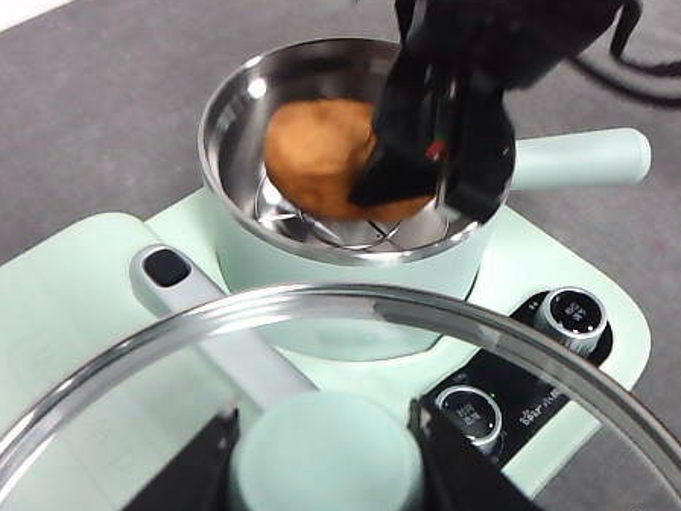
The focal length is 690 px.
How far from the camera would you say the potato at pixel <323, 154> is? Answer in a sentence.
The potato at pixel <323, 154> has a depth from the camera of 13.3 inches.

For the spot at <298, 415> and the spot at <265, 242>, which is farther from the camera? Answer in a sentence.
Between the spot at <298, 415> and the spot at <265, 242>, the more distant from the lens is the spot at <265, 242>.

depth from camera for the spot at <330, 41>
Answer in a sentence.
The camera sees the spot at <330, 41> at a depth of 15.3 inches.

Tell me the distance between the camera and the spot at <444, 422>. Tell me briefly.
The spot at <444, 422> sits 4.2 inches from the camera.

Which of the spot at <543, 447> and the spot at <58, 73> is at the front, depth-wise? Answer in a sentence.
Of the two, the spot at <543, 447> and the spot at <58, 73>, the one nearest the camera is the spot at <543, 447>.

